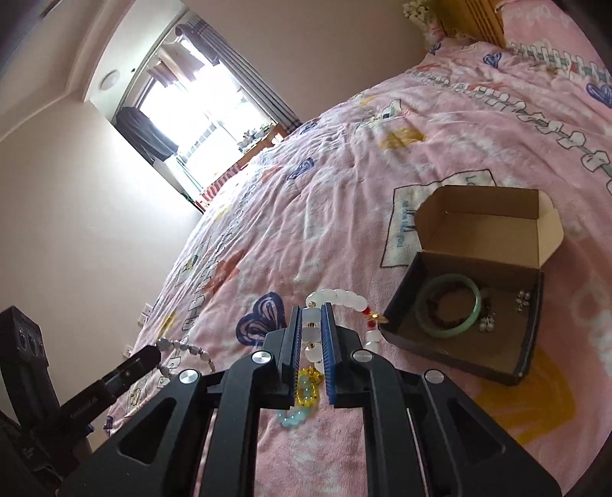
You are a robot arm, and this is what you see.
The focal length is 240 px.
Prompt: 20 inches — is the box lid seen at (486, 218) closer than that to the camera?
Response: yes

Prompt: Kindly provide the distance between the spot at pixel (228, 201) and the box lid seen at (486, 218). [inches]
Response: 42.9 inches or so.

Prompt: Guess how far the spot at pixel (228, 201) is from the lens. [inches]
Response: Roughly 43.5 inches from the viewpoint.

Prompt: How far off is the spot at pixel (386, 164) from whoever took this picture (inches)?
Response: 18.4 inches or so.

Prompt: Camera-wise, the spot at pixel (470, 127) or the spot at pixel (260, 246), which is closer?
Response: That would be the spot at pixel (470, 127).

Prompt: Compute the depth of the spot at pixel (248, 62) in camera coordinates. [inches]
Response: Around 55.8 inches.

